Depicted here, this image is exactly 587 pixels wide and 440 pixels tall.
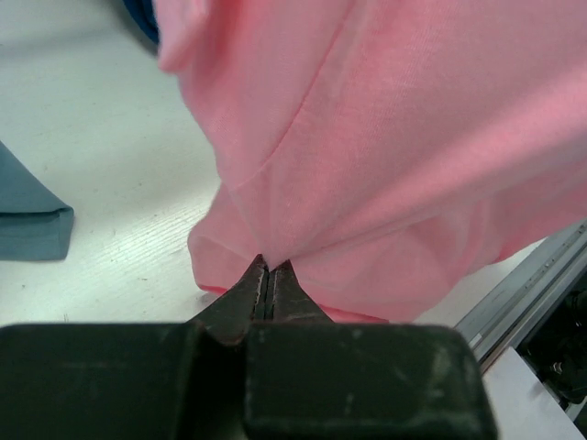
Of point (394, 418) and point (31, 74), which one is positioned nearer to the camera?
point (394, 418)

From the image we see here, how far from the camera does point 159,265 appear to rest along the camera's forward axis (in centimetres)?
32.7

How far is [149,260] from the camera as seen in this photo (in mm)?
327

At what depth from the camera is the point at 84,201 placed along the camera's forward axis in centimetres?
33.8

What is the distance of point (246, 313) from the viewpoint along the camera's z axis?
86 millimetres

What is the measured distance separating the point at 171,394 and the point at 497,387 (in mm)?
400

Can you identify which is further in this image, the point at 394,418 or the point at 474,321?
the point at 474,321

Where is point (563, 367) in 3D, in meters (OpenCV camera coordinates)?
(0.280, 0.145, 0.360)

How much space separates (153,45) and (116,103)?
10.5 centimetres

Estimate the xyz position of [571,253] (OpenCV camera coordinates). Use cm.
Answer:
(36.3, 3.8, 45.3)

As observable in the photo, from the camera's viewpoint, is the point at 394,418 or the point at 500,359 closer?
the point at 394,418

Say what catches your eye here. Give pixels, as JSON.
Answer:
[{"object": "pink fabric", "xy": [367, 137]}]

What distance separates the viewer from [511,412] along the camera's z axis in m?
0.334

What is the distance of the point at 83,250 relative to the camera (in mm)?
317

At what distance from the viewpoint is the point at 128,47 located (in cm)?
43.8

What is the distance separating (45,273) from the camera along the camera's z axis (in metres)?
0.302

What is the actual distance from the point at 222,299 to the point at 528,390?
384 millimetres

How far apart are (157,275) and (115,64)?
269 mm
